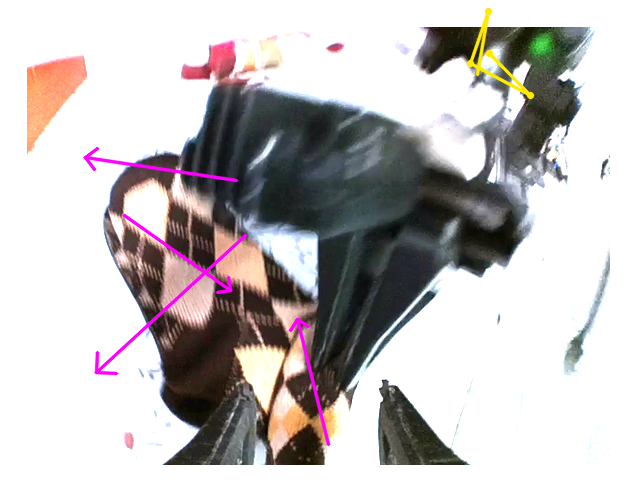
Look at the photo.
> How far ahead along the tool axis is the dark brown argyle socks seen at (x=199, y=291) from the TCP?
About 0.077 m
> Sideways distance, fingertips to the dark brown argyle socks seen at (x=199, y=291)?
Left by 0.067 m
